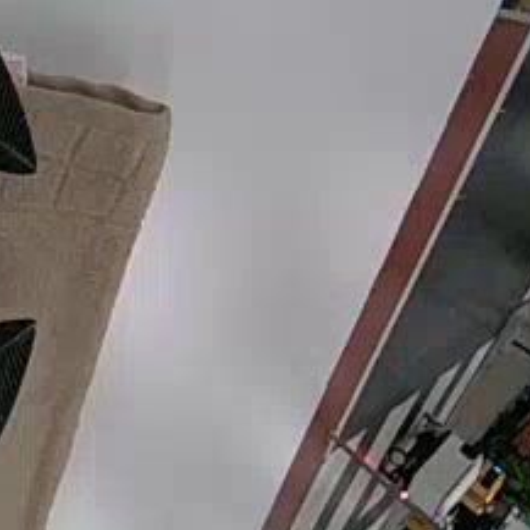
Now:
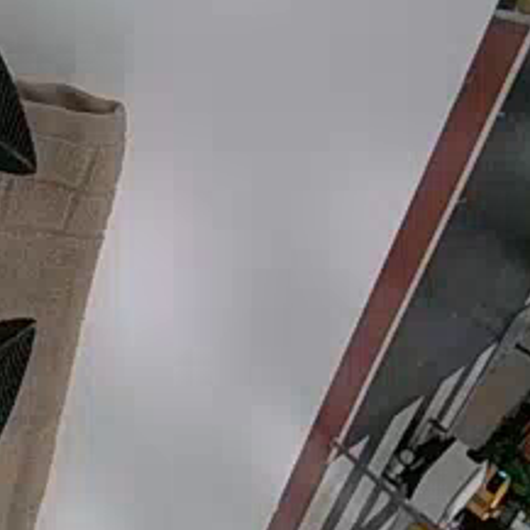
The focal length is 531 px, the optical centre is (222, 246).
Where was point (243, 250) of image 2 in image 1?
[255, 237]
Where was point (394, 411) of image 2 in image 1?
[391, 405]
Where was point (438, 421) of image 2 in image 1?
[434, 416]
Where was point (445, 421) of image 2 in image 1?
[441, 416]
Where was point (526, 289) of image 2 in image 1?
[524, 286]
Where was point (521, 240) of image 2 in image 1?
[520, 238]
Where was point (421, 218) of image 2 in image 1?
[420, 214]
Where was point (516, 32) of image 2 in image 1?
[518, 32]
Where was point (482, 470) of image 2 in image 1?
[477, 464]
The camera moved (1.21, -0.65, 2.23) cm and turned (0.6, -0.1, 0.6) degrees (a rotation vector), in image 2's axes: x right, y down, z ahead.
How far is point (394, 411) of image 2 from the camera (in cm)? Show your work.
Match in image 1: (391, 405)
Lens distortion: small
Corrected for the turn = (391, 405) rotated by (-0.6, 0.1, -0.6) degrees = (394, 409)
Shift in y = 409 - 411 = -2 px, too small to triangulate
Depth by eye ~ 432.7 cm
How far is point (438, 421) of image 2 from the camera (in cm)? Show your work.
Match in image 1: (434, 416)
Lens distortion: small
Corrected for the turn = (434, 416) rotated by (-0.6, 0.1, -0.6) degrees = (438, 420)
Shift in y = 420 - 421 = -1 px, too small to triangulate
Depth by eye ~ 571.1 cm
